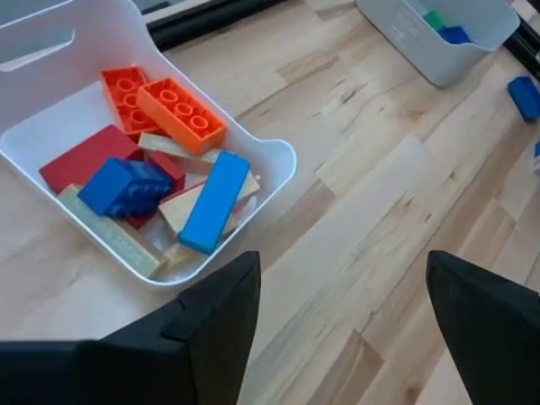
The estimated depth of the orange bar at pixel column 172, row 107 from the camera is 29.0 cm.
The orange bar at pixel column 172, row 107 is roughly 3.7 cm across.
In real life, the orange bar at pixel column 172, row 107 is about 7.1 cm long.
